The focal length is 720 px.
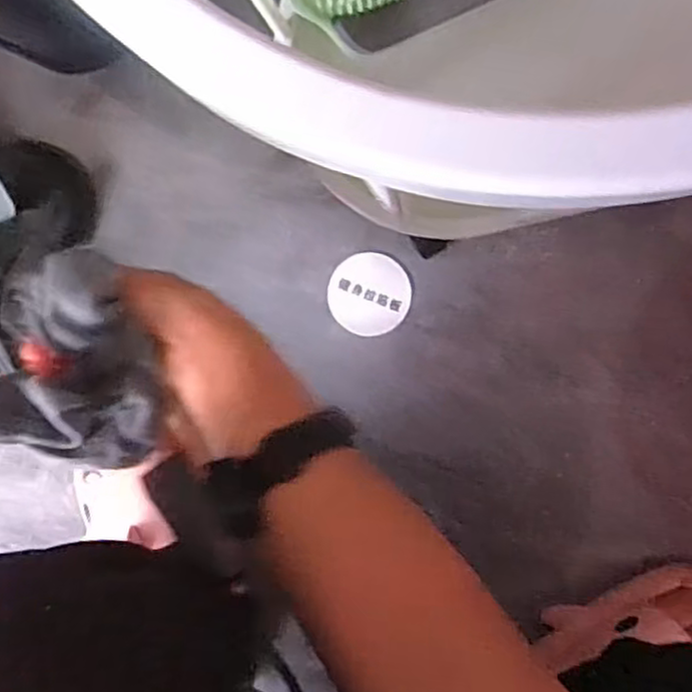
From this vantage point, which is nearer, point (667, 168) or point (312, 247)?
point (667, 168)

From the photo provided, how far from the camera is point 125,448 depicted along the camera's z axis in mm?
427

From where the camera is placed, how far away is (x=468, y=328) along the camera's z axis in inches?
22.66

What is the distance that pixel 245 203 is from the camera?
56.2 cm

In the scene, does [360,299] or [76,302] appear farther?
[360,299]

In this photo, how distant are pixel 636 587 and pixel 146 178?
0.515 metres

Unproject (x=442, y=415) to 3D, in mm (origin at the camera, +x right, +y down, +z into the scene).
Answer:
(79, 57, 586)

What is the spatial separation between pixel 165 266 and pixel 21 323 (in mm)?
195

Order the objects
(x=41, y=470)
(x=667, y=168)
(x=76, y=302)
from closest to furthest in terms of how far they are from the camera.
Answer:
(x=667, y=168) < (x=76, y=302) < (x=41, y=470)

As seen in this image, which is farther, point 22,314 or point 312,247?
point 312,247

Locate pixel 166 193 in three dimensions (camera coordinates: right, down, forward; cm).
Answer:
(-14.6, -12.4, 58.9)

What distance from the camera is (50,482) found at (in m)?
0.621

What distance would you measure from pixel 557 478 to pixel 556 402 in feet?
0.199

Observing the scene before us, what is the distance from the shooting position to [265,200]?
560 millimetres

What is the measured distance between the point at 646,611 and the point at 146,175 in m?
0.531

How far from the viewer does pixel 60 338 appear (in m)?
0.399

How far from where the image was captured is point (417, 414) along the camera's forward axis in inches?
23.21

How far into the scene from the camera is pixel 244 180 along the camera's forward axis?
557 mm

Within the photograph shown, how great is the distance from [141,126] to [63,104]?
0.227 feet

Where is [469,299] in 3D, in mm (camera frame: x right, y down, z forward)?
(98, -37, 572)

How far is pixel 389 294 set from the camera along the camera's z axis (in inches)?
22.77

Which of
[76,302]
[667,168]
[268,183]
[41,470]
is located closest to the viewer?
[667,168]

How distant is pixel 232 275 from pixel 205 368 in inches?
6.90
